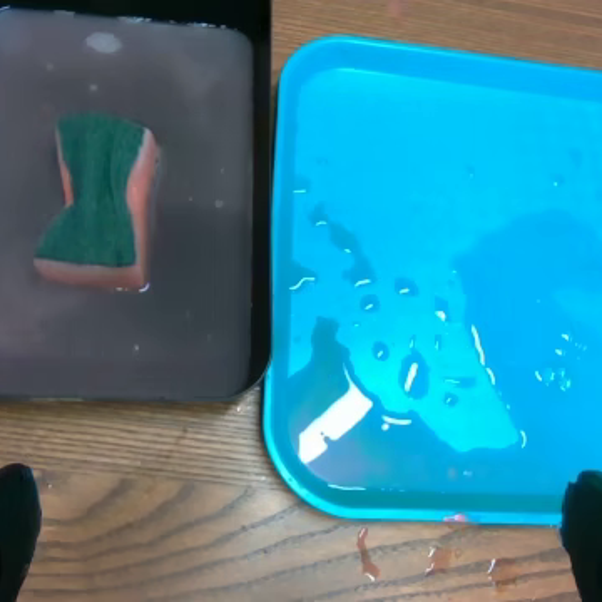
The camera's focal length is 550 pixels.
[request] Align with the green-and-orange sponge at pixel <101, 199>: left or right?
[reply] left
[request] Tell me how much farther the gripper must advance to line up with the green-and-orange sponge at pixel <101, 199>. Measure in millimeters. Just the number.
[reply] 205
